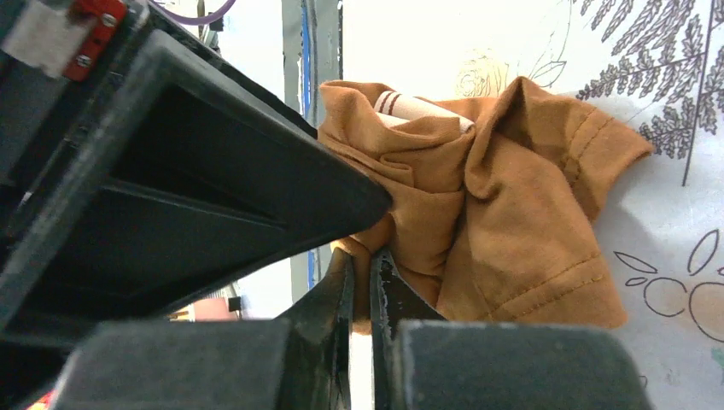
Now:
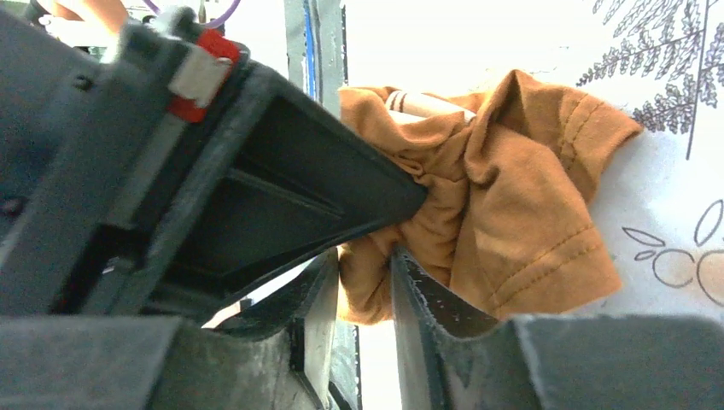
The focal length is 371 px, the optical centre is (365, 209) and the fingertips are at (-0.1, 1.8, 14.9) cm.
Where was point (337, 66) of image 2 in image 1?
[333, 68]
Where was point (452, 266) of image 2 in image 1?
[442, 278]
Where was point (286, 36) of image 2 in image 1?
[283, 35]
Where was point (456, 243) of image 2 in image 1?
[448, 255]
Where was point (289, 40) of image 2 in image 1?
[285, 39]
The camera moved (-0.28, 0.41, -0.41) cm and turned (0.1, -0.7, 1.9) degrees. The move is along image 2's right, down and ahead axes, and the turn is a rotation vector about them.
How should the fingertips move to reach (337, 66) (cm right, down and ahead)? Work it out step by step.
Same point in image 1: (333, 68)
Lens distortion: small
Without the rotation = (333, 68) rotated by (-0.1, 0.7, -1.9) degrees = (333, 70)
Parallax in x = 333 - 337 = -4 px, too small to triangulate
Estimated depth ≈ 25.2 cm
Right of the camera = (x - centre x) · depth / focal length = (337 - 365) · 25.2 / 371 = -1.9 cm
Down from the camera = (y - centre y) · depth / focal length = (66 - 209) · 25.2 / 371 = -9.7 cm
From the fingertips = (right, down, depth) - fingertips = (-1.9, -9.7, 25.2) - (-0.1, 1.8, 14.9) = (-1.8, -11.5, 10.3) cm
Between the fingers? no
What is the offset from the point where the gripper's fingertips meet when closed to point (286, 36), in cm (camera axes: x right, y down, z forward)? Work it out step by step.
Same point in image 1: (283, 35)
Lens distortion: small
Without the rotation = (283, 35) rotated by (-0.1, 0.7, -1.9) degrees = (282, 39)
Parallax in x = 282 - 286 = -4 px, too small to triangulate
Estimated depth ≈ 33.6 cm
Right of the camera = (x - centre x) · depth / focal length = (286 - 365) · 33.6 / 371 = -7.2 cm
Down from the camera = (y - centre y) · depth / focal length = (36 - 209) · 33.6 / 371 = -15.7 cm
From the fingertips = (right, down, depth) - fingertips = (-7.2, -15.7, 33.6) - (-0.1, 1.8, 14.9) = (-7.1, -17.5, 18.7) cm
Between the fingers? no
